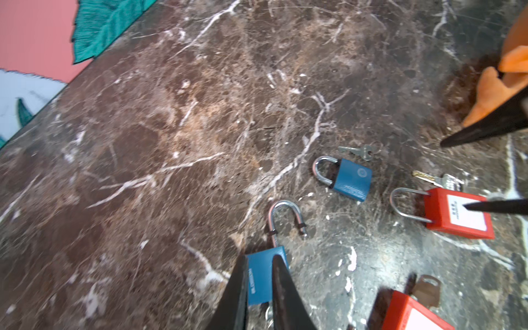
(1) So is the blue padlock near (x=351, y=184) left of the fingers, or right of them?
Solution: right
(2) What depth would a depth sensor at the camera report for the red padlock near (x=450, y=219)? Say it as you would aloud.
Solution: eighteen centimetres
(3) Looking at this frame, how far are the fingertips from the silver shackle near (x=286, y=203)? Say it as you would aloud.
Solution: twelve centimetres
(4) Distance, please: fingertips to the silver key near (x=448, y=182). Say it as you would aloud.
Solution: twenty-five centimetres
(5) What direction, left or right, puts the gripper in line with the red padlock near (x=450, y=219)?
Solution: right
